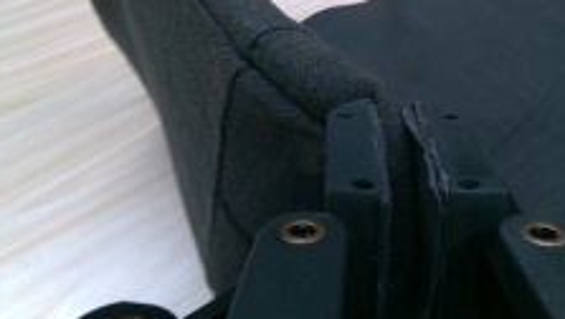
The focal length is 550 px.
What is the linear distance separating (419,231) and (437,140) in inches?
0.63

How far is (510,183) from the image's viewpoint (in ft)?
0.838

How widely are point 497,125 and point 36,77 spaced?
0.249 metres

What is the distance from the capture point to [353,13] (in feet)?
1.060

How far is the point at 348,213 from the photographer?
0.266ft

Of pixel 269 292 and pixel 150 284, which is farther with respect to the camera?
pixel 150 284

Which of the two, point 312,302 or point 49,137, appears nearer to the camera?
point 312,302

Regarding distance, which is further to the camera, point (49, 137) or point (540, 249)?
point (49, 137)

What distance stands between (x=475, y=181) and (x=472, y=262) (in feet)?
0.040

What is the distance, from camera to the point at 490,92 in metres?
0.285

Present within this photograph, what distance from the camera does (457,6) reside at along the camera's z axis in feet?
1.057

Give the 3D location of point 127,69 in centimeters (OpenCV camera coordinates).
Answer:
(-8.4, -5.0, 31.3)

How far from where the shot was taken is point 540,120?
273mm

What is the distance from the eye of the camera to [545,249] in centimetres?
6.7

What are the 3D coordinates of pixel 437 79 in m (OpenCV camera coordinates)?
(0.084, -0.043, 0.291)

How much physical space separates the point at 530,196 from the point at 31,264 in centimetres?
22.7

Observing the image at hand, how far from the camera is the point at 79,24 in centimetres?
33.5
